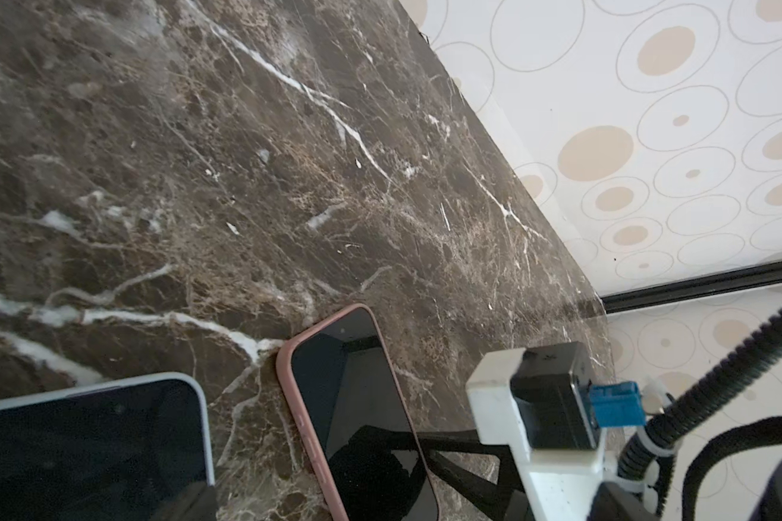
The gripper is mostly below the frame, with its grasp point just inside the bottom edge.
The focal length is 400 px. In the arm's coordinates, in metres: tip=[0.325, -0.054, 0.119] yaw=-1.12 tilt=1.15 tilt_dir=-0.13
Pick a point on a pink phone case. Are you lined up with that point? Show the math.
Pink phone case: at (284, 371)
Going straight down, the gripper lands at: (177, 491)
Offset right in the image: about 0.037 m
Offset up in the image: about 0.049 m
Image right, in the arm's axes = (cos(yaw), sin(yaw)) = (cos(-1.12), sin(-1.12)) = (0.436, -0.900)
Image up, in the arm's axes = (-sin(yaw), cos(yaw)) = (0.900, 0.436)
Move = offset right * image right + offset up * image up = 0.037 * (0.436, -0.900) + 0.049 * (0.900, 0.436) = (0.060, -0.012) m
Goal = tip + move = (0.325, -0.054) + (0.060, -0.012) = (0.385, -0.066) m
Distance to move = sqrt(0.060^2 + (-0.012)^2) = 0.061 m
Lined up (within 0.02 m)? 0.061 >= 0.02, so no
